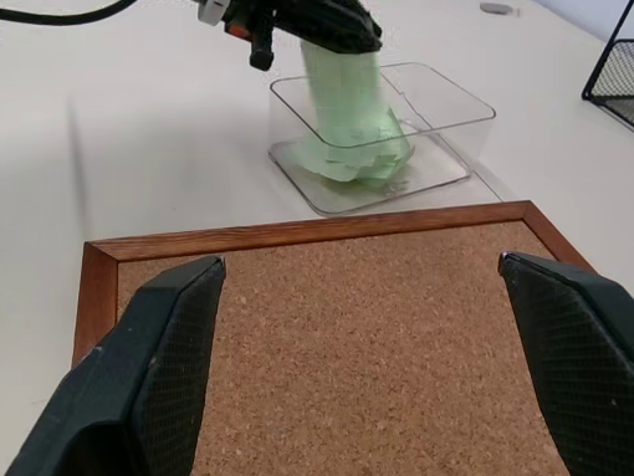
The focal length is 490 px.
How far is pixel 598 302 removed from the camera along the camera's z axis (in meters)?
0.071

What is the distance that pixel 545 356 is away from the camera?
0.085m

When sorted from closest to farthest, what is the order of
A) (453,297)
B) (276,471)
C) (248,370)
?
(276,471) → (248,370) → (453,297)

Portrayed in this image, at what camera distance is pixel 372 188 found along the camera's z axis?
1.076ft

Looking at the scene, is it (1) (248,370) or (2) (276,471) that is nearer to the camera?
(2) (276,471)

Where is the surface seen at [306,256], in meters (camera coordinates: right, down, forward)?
(-0.006, 0.010, 0.273)

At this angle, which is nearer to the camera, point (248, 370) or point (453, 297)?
point (248, 370)

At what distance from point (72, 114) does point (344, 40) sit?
8.74 inches

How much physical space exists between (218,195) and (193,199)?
0.051ft

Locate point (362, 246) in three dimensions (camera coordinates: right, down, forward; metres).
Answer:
(0.026, 0.005, 0.284)

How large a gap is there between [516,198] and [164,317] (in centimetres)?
31.7

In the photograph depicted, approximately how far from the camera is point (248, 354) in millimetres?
223

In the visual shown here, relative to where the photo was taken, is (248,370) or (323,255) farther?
(323,255)

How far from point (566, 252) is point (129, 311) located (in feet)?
0.956

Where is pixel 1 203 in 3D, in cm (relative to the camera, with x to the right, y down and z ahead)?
(-18.9, -2.1, 28.9)

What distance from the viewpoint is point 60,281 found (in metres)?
0.249

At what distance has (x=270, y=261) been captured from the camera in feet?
0.878

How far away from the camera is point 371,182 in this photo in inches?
13.09

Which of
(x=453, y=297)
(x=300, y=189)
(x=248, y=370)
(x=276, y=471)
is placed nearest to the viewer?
(x=276, y=471)

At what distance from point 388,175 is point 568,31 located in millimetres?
526

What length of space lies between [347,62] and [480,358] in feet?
0.625

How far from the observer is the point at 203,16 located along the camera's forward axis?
0.261 m

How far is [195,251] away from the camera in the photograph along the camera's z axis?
26.8cm
